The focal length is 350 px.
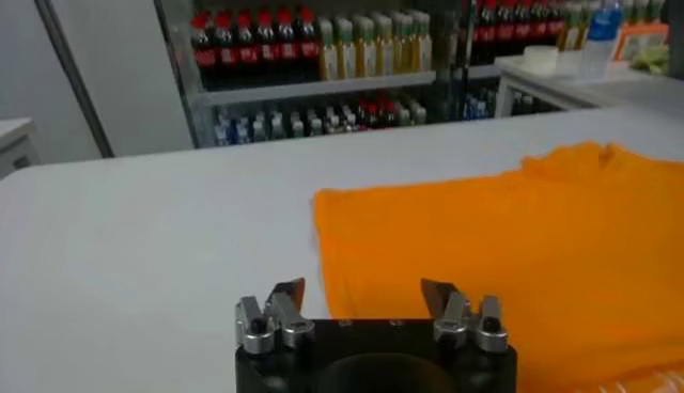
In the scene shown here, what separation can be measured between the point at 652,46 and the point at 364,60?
2.869ft

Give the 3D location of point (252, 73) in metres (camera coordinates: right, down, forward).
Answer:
(-0.317, -0.456, 1.243)

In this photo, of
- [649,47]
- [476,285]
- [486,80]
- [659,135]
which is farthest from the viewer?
[486,80]

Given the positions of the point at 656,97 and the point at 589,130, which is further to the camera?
the point at 656,97

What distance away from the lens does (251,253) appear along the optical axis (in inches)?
15.39

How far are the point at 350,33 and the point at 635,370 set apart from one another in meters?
1.23

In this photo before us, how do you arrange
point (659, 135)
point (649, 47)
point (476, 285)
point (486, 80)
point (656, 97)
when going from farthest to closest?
point (486, 80) → point (649, 47) → point (656, 97) → point (659, 135) → point (476, 285)

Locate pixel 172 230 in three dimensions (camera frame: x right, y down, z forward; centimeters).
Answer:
(-21.1, 3.5, 43.7)

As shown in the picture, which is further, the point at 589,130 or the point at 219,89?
the point at 219,89

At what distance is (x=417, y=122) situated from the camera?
142.7 centimetres

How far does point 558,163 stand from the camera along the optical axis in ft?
1.71

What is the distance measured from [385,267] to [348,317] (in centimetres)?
7.0

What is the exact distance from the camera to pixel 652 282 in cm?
31.9

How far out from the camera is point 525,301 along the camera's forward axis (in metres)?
0.31

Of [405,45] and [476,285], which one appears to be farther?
[405,45]

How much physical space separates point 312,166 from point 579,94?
28.73 inches

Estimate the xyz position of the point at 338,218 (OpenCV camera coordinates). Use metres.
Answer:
(-0.005, 0.020, 0.433)

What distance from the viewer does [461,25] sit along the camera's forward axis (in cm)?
117.8

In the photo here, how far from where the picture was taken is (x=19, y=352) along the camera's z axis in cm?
29.7

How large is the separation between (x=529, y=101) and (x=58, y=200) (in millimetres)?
1596

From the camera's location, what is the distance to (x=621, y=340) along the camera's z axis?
27.3 cm

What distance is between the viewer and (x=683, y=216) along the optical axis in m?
0.40

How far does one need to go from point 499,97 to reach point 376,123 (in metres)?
0.45
